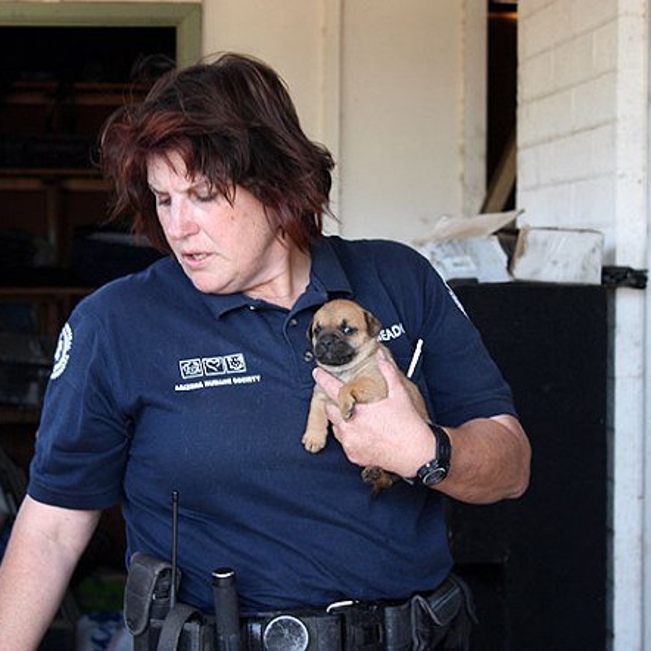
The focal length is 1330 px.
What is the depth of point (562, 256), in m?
3.46
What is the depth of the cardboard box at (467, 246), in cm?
367.4
